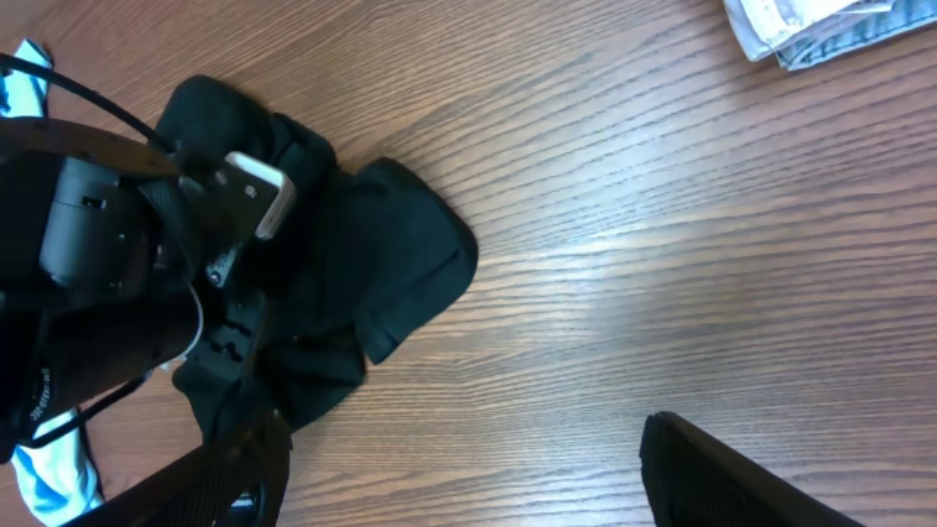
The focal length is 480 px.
If you want to line up with the cloth at (366, 264), is it a left or a right move? Return JSON.
=> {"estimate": "left"}
How far into the scene is the cloth at (366, 264), counting from the camera (mm)? No need to be exact. Return JSON.
=> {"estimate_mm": 379}
